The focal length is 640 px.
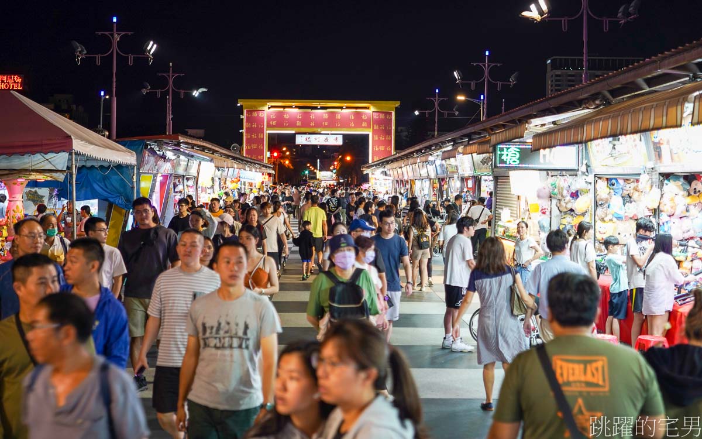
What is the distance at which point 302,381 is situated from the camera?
2.73 metres

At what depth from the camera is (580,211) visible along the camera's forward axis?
10547mm

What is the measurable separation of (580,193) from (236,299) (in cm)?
803

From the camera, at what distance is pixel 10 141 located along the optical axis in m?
8.95

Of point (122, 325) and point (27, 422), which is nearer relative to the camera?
point (27, 422)

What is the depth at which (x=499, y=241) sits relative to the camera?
6.70 meters

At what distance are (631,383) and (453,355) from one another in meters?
5.91

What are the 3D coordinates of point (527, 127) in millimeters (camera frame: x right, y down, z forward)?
(2996, -1565, 10938)

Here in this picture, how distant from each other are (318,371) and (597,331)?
7.89 m

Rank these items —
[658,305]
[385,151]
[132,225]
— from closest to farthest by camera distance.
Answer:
[658,305], [132,225], [385,151]

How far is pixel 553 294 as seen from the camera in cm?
325

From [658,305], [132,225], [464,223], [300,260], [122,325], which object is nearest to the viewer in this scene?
[122,325]

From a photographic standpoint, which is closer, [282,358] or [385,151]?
[282,358]

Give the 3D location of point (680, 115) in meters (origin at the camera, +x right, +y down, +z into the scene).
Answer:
(3.09, -0.98, 6.05)

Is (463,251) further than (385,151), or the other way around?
(385,151)

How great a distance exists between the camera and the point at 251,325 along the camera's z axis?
4082mm

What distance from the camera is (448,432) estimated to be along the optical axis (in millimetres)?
5949

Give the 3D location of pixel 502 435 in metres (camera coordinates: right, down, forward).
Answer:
(0.74, 1.06, 3.17)

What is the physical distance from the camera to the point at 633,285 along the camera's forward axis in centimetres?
832

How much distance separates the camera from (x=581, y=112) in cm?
1087

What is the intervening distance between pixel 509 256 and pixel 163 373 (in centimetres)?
904

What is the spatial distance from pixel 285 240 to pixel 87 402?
1164cm

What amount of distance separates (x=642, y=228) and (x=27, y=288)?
23.1 feet
